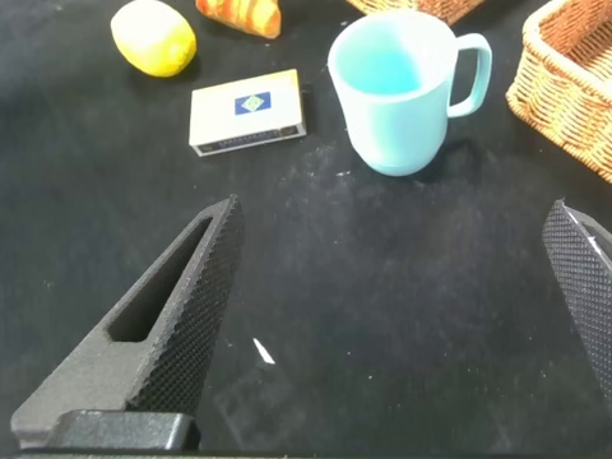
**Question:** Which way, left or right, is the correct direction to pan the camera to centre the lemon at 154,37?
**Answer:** left

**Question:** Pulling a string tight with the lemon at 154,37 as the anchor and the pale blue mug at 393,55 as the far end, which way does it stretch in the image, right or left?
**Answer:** right

